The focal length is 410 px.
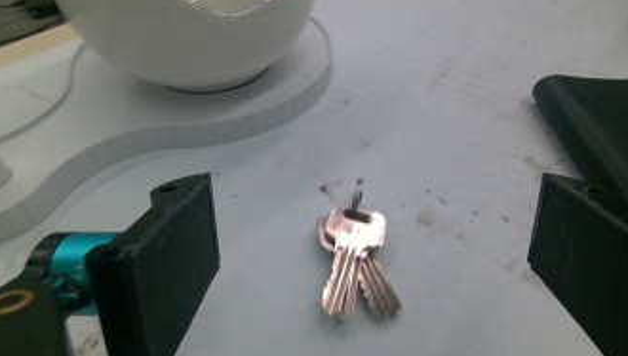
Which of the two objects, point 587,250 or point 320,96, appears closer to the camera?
point 587,250

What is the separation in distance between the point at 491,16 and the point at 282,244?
11.22 inches

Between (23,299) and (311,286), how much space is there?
11.6 cm

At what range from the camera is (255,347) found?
0.153 m

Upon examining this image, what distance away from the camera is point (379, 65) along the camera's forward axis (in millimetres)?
292

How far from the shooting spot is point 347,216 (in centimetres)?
18.9

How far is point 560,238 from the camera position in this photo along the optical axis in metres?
0.091

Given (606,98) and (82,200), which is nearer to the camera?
(82,200)

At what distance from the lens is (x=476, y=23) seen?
338mm

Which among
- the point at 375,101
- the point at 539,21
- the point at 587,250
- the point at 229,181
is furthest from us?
the point at 539,21

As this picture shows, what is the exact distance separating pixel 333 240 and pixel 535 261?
9.2 cm

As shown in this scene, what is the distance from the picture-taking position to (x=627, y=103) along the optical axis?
0.226 metres

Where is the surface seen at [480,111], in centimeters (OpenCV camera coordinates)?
(10.4, -4.1, 25.3)

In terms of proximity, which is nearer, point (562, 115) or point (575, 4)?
point (562, 115)

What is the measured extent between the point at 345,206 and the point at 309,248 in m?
0.030

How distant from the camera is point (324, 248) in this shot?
184 millimetres

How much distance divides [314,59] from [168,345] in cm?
22.6

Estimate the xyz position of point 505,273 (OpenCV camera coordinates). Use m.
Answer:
(0.083, 0.041, 0.172)

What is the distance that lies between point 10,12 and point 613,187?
2294 millimetres

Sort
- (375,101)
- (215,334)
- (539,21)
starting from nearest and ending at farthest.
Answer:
(215,334)
(375,101)
(539,21)

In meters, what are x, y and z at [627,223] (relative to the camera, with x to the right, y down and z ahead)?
(0.059, 0.009, 0.073)

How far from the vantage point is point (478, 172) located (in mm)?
215

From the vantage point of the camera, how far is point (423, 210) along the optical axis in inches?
7.80
